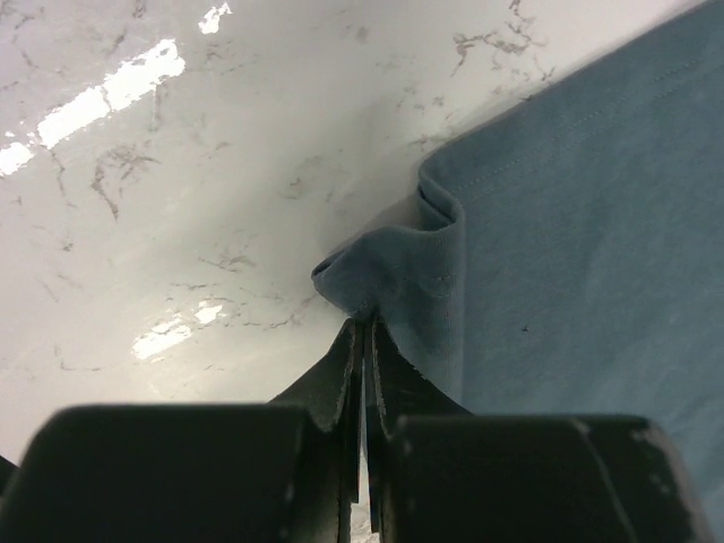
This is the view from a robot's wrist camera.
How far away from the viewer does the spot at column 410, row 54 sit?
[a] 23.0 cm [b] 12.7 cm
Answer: b
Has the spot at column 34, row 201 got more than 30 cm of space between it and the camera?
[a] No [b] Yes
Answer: a
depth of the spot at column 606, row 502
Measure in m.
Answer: 0.030 m
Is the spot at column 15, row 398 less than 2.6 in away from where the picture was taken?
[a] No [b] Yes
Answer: a
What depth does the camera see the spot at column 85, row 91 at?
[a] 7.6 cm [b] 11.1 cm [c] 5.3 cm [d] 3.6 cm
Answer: b
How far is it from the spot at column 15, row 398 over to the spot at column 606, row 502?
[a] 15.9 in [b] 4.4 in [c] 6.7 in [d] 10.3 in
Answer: c
